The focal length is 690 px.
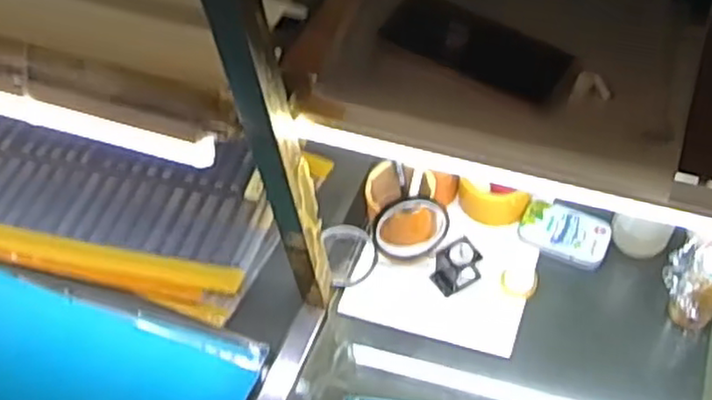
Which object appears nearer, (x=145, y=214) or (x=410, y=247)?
(x=410, y=247)

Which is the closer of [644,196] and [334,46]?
[644,196]

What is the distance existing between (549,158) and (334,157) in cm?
48.1

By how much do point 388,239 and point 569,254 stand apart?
0.232 meters

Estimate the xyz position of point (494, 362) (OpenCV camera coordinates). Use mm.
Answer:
(166, 194, 795)

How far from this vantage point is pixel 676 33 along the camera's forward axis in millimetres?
619

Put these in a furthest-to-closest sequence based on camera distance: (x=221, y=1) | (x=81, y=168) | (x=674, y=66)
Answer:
(x=81, y=168), (x=674, y=66), (x=221, y=1)

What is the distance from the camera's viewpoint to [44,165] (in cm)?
104.6

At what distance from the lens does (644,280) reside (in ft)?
2.856

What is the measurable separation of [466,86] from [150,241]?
0.526 metres

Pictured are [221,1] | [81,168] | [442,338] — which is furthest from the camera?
[81,168]

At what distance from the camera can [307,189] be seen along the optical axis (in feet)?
2.274

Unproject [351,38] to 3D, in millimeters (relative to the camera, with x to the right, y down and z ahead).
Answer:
(-1, -142, 637)

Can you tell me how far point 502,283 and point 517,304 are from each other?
33 mm

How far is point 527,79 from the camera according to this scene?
58.0 centimetres

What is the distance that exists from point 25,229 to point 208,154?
1.504 feet

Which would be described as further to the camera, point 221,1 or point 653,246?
point 653,246

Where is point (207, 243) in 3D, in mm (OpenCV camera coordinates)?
(-189, 59, 932)

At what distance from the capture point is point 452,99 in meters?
0.595

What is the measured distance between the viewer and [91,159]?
3.431 ft

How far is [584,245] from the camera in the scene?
84.8 centimetres

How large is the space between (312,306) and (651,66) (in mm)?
475

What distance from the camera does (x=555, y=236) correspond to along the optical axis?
868 millimetres
